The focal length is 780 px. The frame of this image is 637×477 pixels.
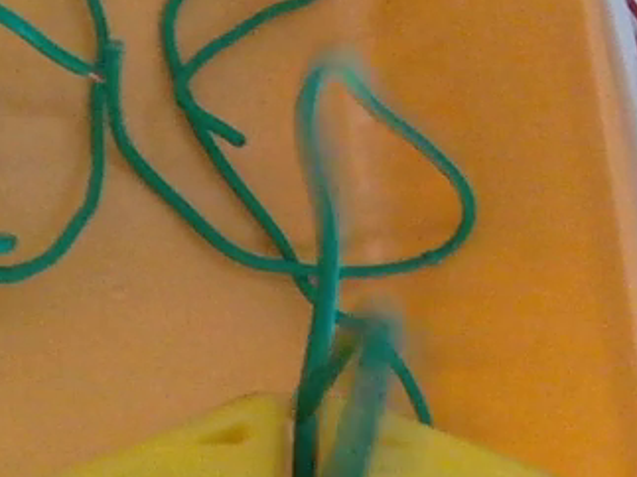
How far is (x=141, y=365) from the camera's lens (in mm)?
160

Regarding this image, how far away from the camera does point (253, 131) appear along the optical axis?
180mm

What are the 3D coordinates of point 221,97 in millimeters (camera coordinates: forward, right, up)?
(176, -22, 32)

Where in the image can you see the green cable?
[103, 77]

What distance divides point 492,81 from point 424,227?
0.04m

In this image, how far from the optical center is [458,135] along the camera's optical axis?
7.10 inches

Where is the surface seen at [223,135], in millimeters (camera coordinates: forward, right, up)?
(174, -21, 23)

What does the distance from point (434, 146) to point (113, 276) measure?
80 millimetres

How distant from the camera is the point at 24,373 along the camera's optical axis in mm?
146

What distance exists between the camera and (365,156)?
19.5 centimetres

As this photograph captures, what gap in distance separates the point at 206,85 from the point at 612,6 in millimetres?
89

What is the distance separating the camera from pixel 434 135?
18.5 centimetres

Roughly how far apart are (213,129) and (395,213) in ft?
0.17

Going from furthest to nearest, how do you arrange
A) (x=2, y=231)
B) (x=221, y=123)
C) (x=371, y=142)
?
(x=371, y=142) > (x=221, y=123) > (x=2, y=231)

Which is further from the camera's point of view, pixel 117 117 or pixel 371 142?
pixel 371 142

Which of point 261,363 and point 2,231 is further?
point 261,363

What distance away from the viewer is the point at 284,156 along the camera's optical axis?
0.18 meters

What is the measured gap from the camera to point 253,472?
0.245ft
